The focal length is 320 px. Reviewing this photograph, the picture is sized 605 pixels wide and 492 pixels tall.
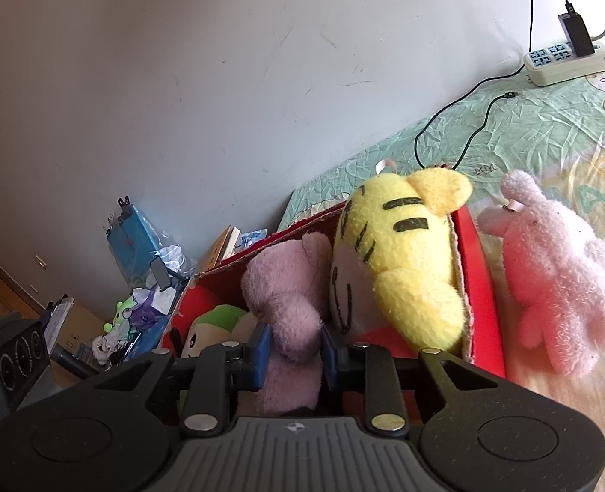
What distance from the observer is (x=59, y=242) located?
1.104 metres

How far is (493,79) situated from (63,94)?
1.030 meters

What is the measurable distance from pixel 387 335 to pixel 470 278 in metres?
0.046

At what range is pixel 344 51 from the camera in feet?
1.628

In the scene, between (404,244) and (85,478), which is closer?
(85,478)

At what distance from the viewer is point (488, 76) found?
45.7cm

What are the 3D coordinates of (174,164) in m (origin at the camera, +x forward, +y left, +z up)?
(0.737, 0.319, 0.205)

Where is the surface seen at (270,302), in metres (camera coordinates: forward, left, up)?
(0.153, 0.016, -0.027)

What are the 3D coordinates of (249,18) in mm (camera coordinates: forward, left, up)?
(475, 96, 422)

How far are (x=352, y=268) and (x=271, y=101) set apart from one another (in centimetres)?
53.9

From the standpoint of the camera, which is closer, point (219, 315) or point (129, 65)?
point (219, 315)

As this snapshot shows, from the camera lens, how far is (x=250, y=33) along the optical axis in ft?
1.628

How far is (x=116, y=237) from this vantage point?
921mm

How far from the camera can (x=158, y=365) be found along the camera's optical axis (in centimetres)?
7.8

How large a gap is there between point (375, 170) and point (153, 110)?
51.7cm

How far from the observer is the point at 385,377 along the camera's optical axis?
74 mm

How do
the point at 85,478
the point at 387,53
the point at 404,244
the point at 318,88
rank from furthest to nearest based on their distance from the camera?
the point at 318,88 → the point at 387,53 → the point at 404,244 → the point at 85,478

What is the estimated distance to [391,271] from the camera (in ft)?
0.398

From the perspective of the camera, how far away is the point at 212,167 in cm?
72.7

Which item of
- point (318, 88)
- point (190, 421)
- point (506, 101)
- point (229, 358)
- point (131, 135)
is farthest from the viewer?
point (131, 135)

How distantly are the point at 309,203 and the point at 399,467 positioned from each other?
1.910 feet

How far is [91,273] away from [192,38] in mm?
1132
